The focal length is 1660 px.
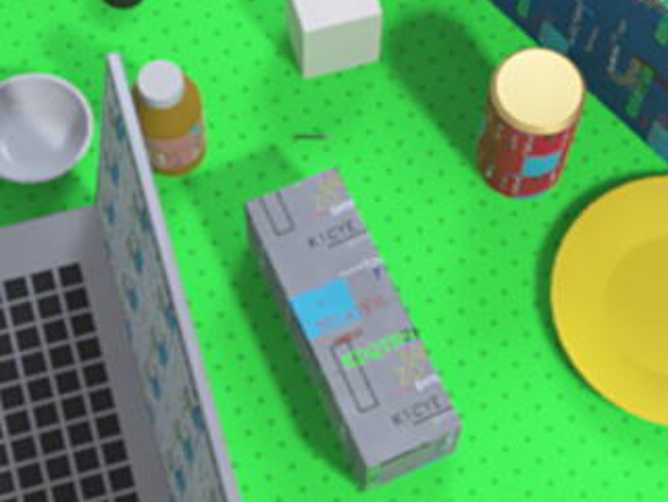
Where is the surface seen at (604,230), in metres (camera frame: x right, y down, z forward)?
(0.198, -0.015, 1.202)

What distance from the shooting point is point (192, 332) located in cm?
95.2

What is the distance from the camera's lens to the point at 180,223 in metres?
1.21

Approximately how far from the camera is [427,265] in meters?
1.20

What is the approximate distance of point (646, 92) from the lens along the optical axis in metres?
1.19

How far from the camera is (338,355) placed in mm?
1106

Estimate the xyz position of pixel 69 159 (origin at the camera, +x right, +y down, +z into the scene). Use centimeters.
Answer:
(-19.0, -6.6, 122.0)

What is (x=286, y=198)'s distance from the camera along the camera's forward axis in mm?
1147

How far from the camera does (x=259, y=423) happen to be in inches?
45.66

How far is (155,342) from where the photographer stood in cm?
105.3

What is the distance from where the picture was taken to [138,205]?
1008 mm
